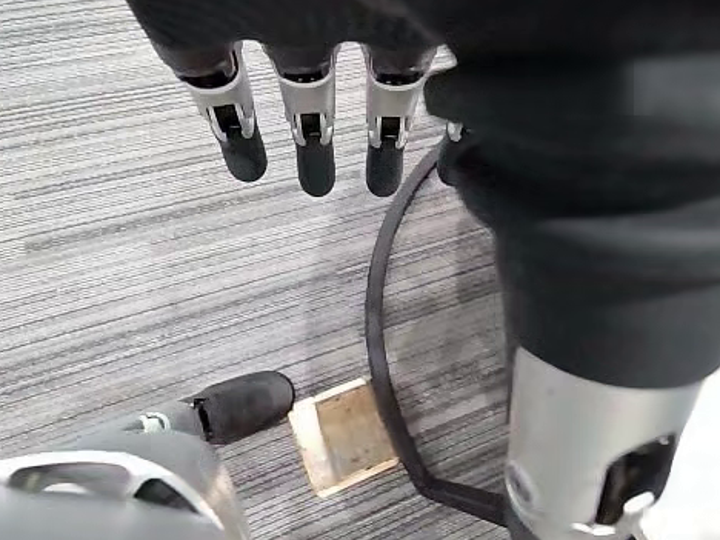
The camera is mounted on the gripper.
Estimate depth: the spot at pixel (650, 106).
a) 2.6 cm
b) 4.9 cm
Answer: b) 4.9 cm
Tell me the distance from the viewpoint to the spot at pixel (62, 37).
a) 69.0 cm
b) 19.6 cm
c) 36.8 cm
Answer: a) 69.0 cm
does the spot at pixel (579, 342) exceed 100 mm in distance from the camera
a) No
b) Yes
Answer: a) No
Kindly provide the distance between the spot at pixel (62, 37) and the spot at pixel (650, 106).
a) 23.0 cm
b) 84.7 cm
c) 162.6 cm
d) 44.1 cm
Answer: b) 84.7 cm
